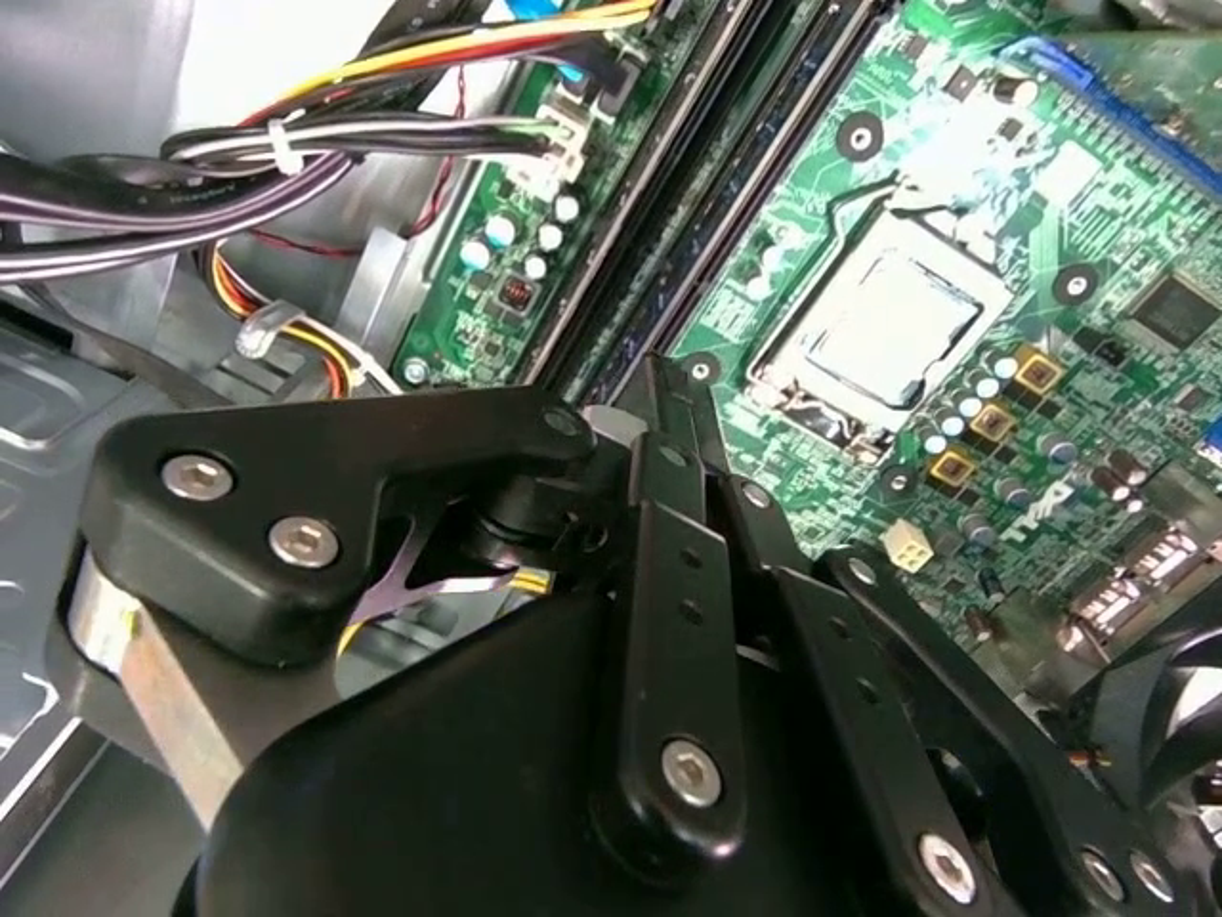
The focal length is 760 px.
What's the minimum gripper opening that fits around the processor socket in centimeters? A rough figure will do.
Answer:
~6 cm
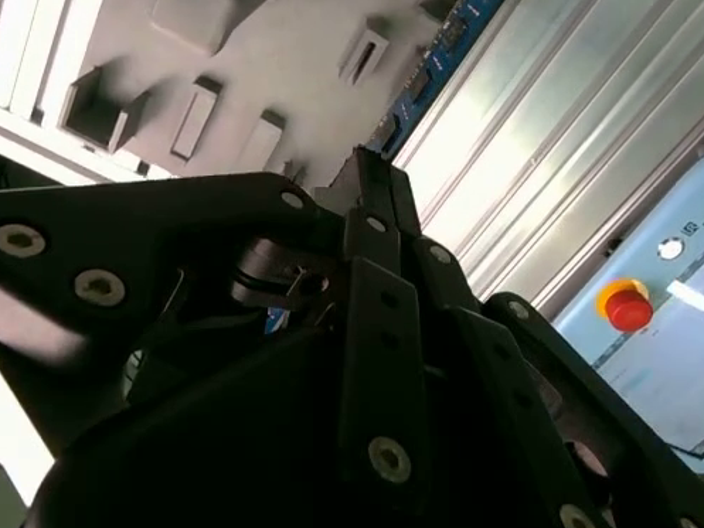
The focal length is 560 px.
What's the minimum gripper opening that fits around the red button in centimeters? A rough figure will do.
Answer:
~3 cm
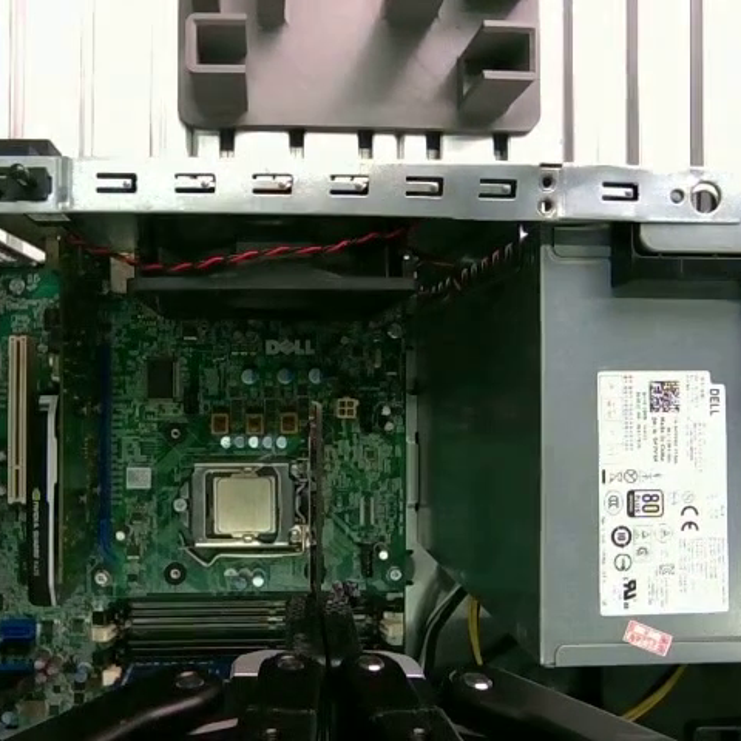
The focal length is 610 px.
What's the minimum gripper opening that fits around the CPU socket in centimeters? A rough figure will do.
Answer:
~5 cm
